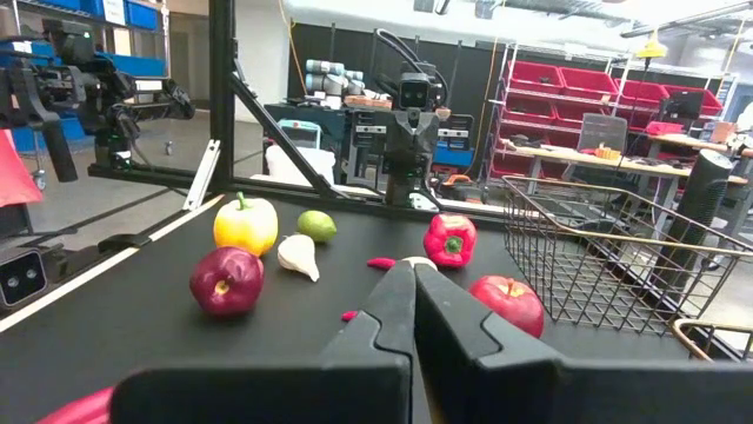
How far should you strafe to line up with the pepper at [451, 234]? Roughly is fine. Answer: Right 9 centimetres
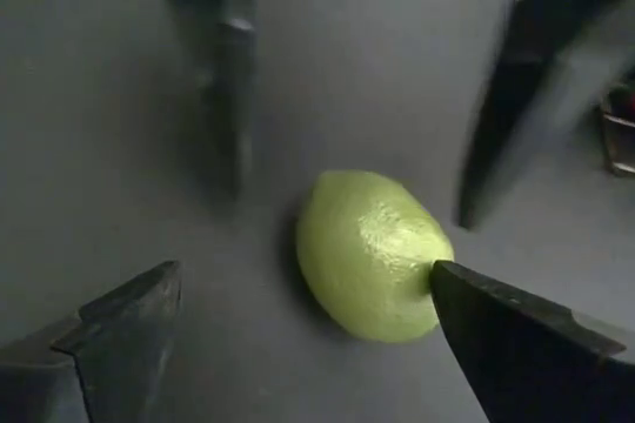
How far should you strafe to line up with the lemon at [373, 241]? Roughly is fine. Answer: Right 2 centimetres
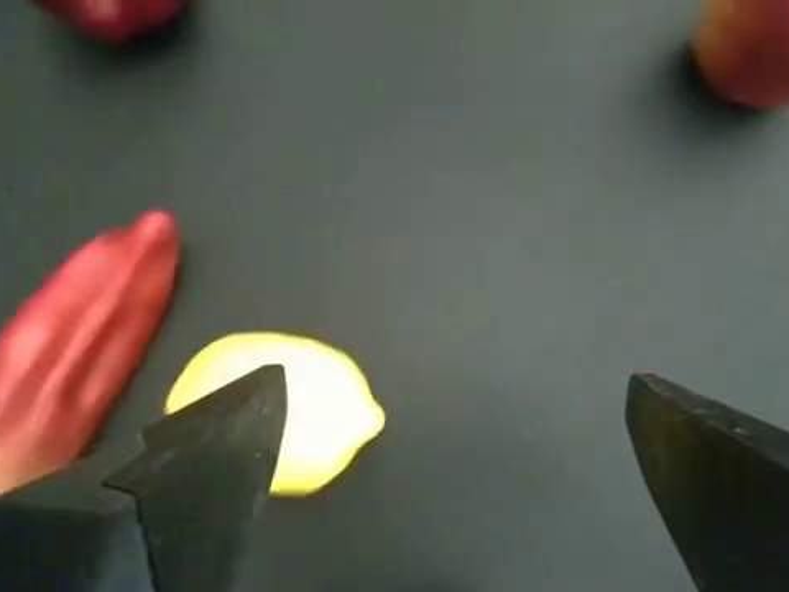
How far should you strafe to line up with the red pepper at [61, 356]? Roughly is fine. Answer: Left 14 centimetres
